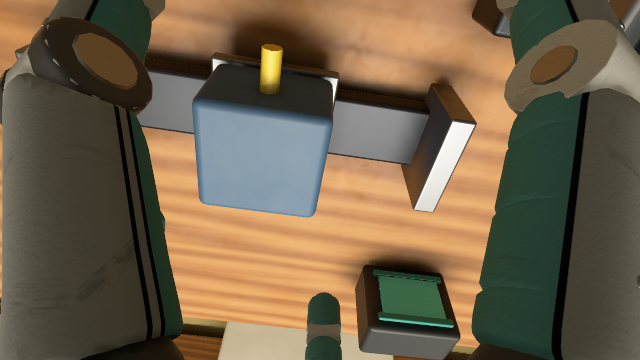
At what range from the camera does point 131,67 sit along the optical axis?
0.202 ft

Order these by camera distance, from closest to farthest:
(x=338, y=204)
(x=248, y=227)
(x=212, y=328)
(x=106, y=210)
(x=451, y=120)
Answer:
(x=106, y=210) → (x=451, y=120) → (x=338, y=204) → (x=248, y=227) → (x=212, y=328)

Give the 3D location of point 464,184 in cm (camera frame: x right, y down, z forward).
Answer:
(18.5, 0.6, 44.3)

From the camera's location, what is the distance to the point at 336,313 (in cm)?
18.5

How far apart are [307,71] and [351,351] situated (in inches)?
81.80

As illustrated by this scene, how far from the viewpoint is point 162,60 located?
354mm

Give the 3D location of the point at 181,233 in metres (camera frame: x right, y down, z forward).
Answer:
(-0.205, 0.079, 0.512)

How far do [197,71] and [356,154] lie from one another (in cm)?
18.5

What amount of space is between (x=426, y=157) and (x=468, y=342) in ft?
1.697

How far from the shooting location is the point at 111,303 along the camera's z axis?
0.133ft

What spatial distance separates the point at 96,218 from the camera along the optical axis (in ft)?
0.145

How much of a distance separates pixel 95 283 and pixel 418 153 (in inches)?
14.08

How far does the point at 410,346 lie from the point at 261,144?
0.371 metres

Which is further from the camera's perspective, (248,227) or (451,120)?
(248,227)

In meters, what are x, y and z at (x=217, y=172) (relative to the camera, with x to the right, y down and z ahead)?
(-0.088, -0.006, 0.296)

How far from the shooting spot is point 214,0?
0.319 m

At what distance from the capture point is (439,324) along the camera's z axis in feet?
1.533

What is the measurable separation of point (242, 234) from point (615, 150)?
49.6 centimetres

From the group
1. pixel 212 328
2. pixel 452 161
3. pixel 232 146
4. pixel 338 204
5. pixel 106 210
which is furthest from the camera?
pixel 212 328

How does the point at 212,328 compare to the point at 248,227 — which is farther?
the point at 212,328

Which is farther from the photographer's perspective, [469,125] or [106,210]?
[469,125]

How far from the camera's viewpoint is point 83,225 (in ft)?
0.142

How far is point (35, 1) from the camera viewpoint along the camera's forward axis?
323mm
